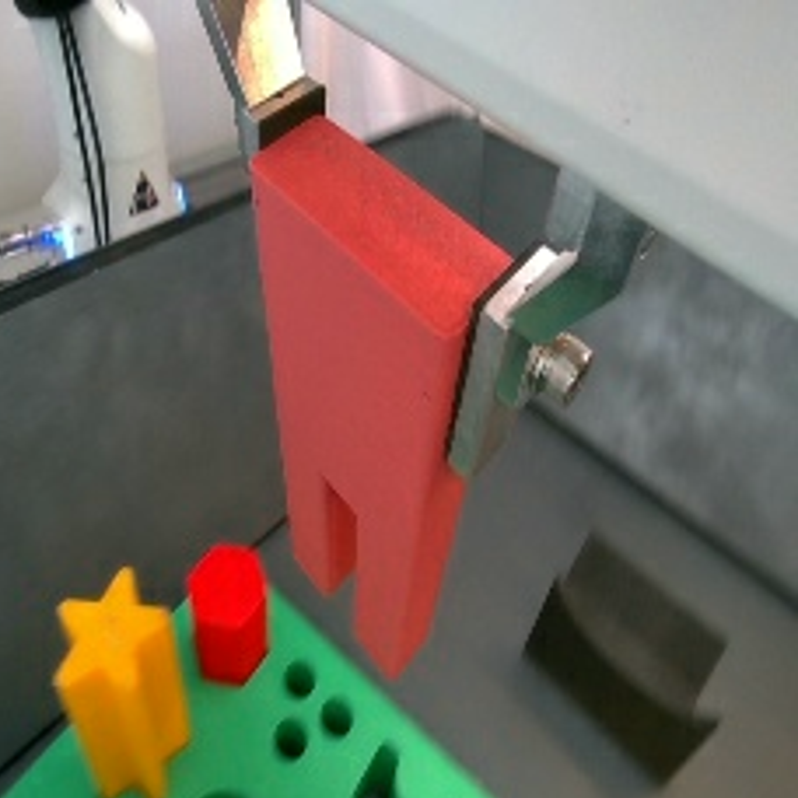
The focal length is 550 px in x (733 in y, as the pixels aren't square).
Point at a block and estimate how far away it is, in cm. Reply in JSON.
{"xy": [120, 687], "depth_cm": 25.0}
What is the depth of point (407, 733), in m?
0.35
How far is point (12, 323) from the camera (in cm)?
38.0
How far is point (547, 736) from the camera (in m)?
0.42
